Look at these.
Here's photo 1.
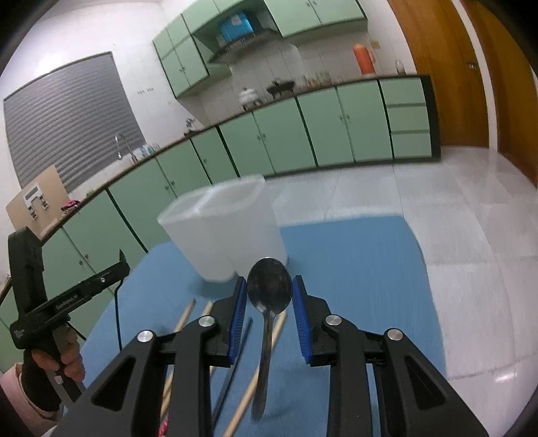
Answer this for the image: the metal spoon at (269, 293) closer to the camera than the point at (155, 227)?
yes
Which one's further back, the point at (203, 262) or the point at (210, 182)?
the point at (210, 182)
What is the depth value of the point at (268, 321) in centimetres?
approx. 11.4 cm
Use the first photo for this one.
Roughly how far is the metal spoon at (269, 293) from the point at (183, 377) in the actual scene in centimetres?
approx. 7.7 cm
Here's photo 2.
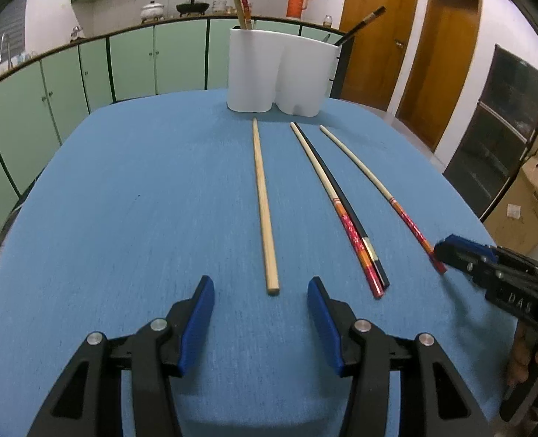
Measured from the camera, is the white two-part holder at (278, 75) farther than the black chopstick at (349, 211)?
yes
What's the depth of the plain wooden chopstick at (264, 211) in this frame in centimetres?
approx. 16.3 cm
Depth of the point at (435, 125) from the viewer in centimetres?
approx. 178.8 cm
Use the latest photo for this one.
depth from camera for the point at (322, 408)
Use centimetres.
approx. 8.1 cm
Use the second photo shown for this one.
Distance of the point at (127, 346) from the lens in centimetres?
approx. 6.3 cm
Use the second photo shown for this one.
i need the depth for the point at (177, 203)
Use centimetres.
approx. 16.2 cm
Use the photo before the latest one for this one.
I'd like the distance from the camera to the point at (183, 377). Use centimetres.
approx. 4.7 cm
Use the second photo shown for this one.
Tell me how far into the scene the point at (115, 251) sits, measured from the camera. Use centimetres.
approx. 12.5 cm
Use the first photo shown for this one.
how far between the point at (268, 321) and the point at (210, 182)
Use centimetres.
approx. 200.6 cm
